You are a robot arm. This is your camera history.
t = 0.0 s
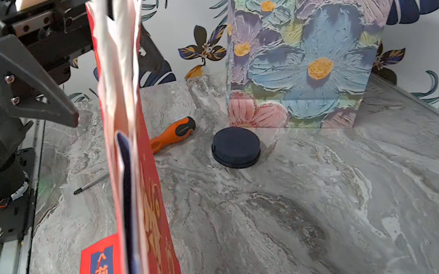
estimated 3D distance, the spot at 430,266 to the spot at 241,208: 214 mm
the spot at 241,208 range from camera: 490 mm
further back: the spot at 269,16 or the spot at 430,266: the spot at 269,16
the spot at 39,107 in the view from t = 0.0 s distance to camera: 224 mm
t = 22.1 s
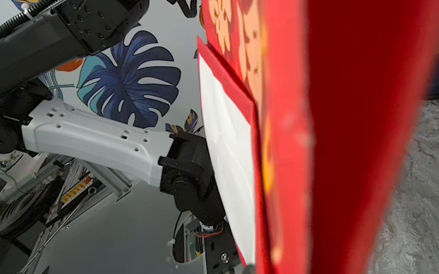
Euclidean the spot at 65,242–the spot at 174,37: 525 mm
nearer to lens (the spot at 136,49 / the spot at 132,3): the spot at 132,3
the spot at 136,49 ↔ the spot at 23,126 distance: 324 mm
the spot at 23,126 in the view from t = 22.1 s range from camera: 462 mm
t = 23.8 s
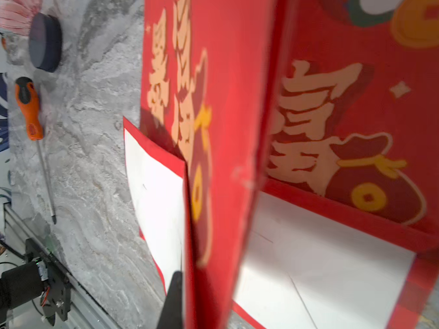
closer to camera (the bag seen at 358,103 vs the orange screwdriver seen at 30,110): the bag
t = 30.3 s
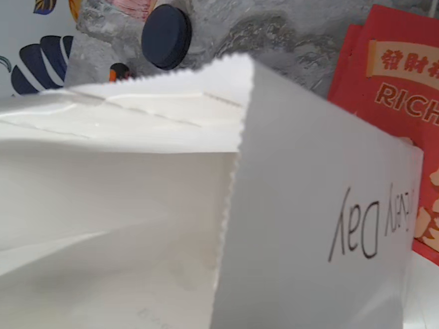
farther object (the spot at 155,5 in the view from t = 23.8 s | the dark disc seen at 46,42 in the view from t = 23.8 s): the dark disc seen at 46,42 in the view from t = 23.8 s
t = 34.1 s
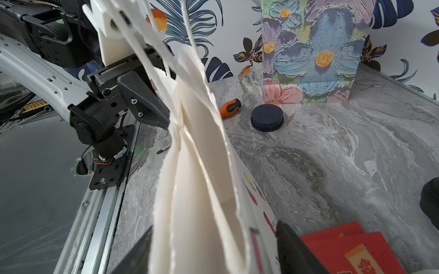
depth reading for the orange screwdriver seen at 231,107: 519 mm
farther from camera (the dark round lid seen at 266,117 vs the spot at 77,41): the dark round lid seen at 266,117
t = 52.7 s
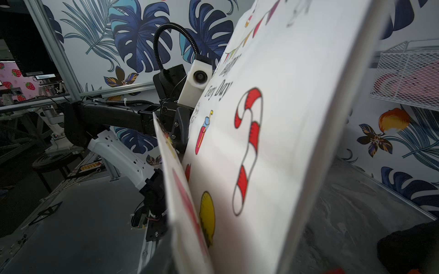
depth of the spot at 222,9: 615 mm
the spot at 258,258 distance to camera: 55 mm
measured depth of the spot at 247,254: 62 mm
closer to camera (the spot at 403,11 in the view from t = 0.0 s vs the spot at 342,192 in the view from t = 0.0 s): the spot at 342,192 in the view from t = 0.0 s
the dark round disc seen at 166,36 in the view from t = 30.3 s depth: 484 mm
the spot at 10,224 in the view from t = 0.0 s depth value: 415 mm
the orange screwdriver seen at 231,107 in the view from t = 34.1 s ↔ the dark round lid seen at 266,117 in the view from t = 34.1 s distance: 105 mm
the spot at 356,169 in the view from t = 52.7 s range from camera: 627 mm
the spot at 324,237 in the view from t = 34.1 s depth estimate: 283 mm
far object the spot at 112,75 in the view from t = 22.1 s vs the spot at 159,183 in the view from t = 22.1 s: the spot at 112,75 in the view from t = 22.1 s
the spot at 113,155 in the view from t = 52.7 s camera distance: 443 mm
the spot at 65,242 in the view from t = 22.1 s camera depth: 861 mm
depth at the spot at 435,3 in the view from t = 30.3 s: 291 mm
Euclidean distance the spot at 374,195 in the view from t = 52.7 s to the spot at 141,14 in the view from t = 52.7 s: 1012 mm
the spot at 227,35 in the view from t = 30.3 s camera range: 442 mm
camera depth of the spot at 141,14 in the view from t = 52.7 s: 568 mm
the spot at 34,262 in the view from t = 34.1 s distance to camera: 336 mm
